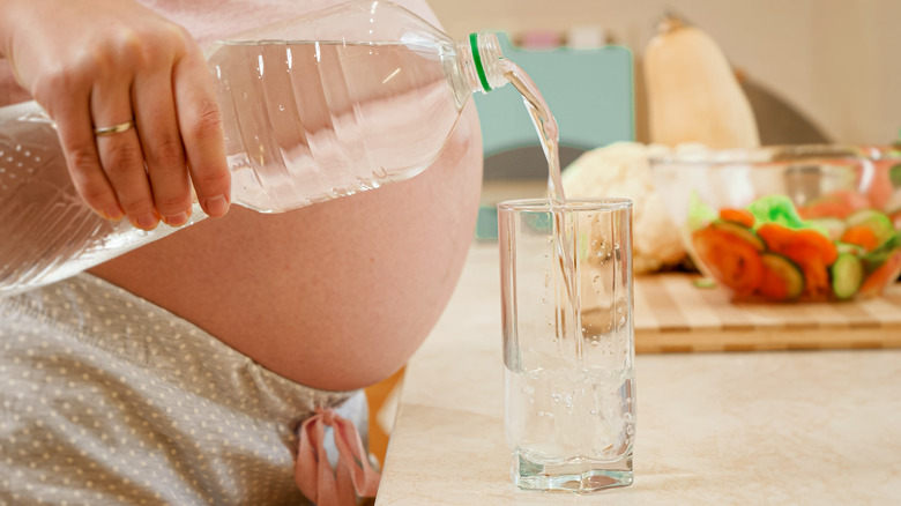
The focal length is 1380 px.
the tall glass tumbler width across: 6 centimetres
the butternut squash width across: 10 centimetres
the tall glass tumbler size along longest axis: 14 centimetres
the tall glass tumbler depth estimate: 67 centimetres
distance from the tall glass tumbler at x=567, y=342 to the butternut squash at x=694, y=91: 80 centimetres
